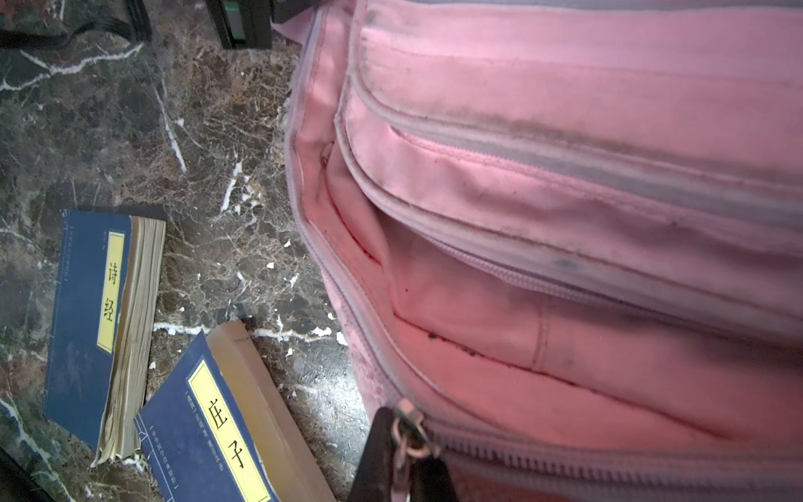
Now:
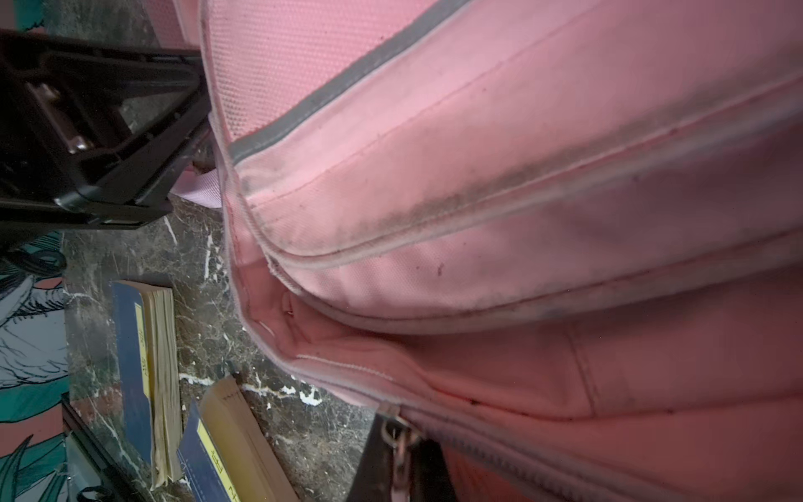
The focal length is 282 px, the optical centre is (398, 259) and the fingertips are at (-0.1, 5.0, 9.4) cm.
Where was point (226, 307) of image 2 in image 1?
[247, 242]
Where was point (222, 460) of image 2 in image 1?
[231, 407]
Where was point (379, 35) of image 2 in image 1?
out of view
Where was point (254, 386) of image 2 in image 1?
[272, 330]
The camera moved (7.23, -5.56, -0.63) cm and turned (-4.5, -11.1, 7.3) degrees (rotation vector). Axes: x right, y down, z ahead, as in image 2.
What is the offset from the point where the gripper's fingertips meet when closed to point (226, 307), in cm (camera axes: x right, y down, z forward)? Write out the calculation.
Same point in image 1: (247, 242)
Lens distortion: small
Without the rotation = (247, 242) rotated by (4.5, 11.1, -7.3) degrees = (309, 236)
Parallax in x = 309 − 226 = 83 px
Pixels from centre = 309 − 398 = -89 px
Depth = (focal length × move right − pixels from centre × move ahead) / parallax = (282 × 7.23 − (-89) × (-0.63)) / 83 = (2038.86 − 56.07) / 83 = 1982.79 / 83 = 23.9 cm
Right of the camera ≈ -14.6 cm
Down from the camera ≈ 3.8 cm
From the fingertips = (right, down, depth) − fingertips = (-14.6, 3.8, 23.9) − (-0.1, 5.0, 9.4) = (-14.5, -1.2, 14.5) cm
Is that point where the fingertips would close? no
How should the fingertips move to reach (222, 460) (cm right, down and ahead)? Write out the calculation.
Same point in image 1: (231, 407)
Lens distortion: small
Without the rotation = (231, 407) rotated by (4.5, 11.1, -7.3) degrees = (318, 384)
Parallax in x = 318 − 222 = 96 px
Pixels from centre = 318 − 398 = -80 px
Depth = (focal length × move right − pixels from centre × move ahead) / parallax = (282 × 7.23 − (-80) × (-0.63)) / 96 = (2038.86 − 50.4) / 96 = 1988.46 / 96 = 20.7 cm
Right of the camera ≈ -13.0 cm
Down from the camera ≈ 13.8 cm
From the fingertips = (right, down, depth) − fingertips = (-13.0, 13.8, 20.7) − (-0.1, 5.0, 9.4) = (-12.9, 8.8, 11.3) cm
Is that point where the fingertips would close? no
